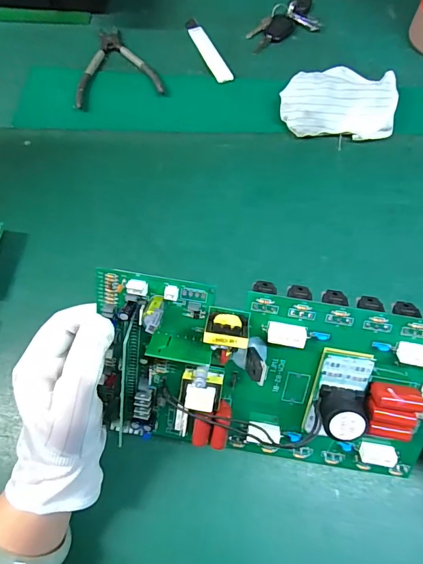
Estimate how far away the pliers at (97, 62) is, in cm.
51.6
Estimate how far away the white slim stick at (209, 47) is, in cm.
52.4
